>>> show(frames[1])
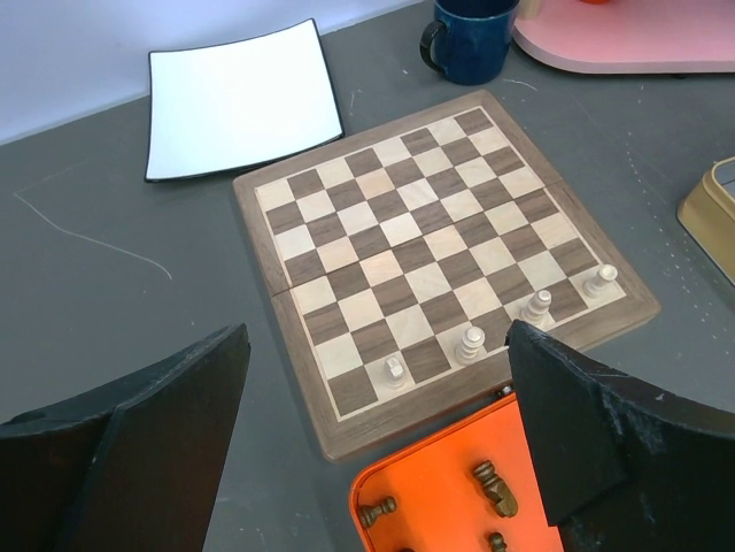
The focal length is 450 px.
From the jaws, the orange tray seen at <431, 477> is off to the right as seen in the photo.
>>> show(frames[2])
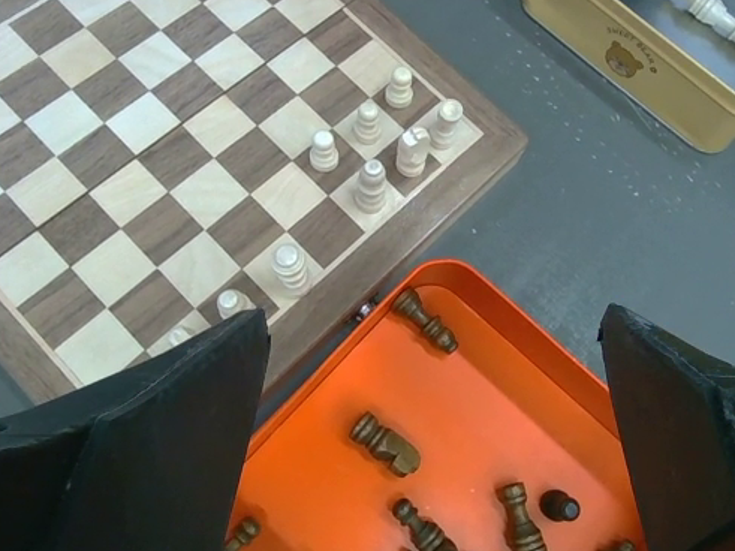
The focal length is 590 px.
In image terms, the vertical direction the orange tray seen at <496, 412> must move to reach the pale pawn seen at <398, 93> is up.
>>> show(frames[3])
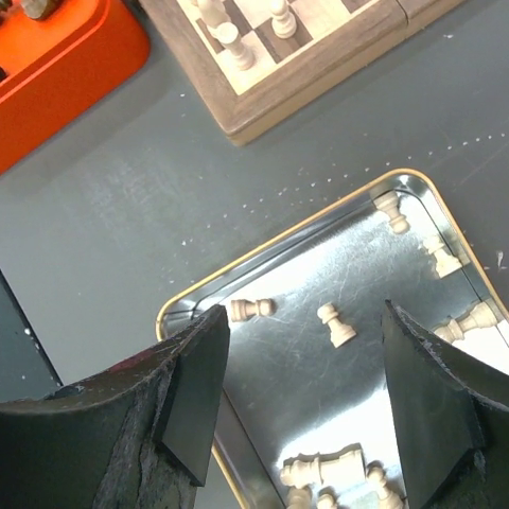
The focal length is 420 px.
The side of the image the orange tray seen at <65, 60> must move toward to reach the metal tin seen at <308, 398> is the right.
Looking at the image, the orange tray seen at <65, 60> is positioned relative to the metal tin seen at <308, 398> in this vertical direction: up.
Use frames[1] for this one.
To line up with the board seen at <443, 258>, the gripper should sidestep right.
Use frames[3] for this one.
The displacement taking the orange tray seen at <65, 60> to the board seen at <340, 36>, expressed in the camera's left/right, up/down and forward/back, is 181 mm to the right, 17 mm up and 4 mm forward.
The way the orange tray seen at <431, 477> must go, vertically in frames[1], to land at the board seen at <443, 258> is up.
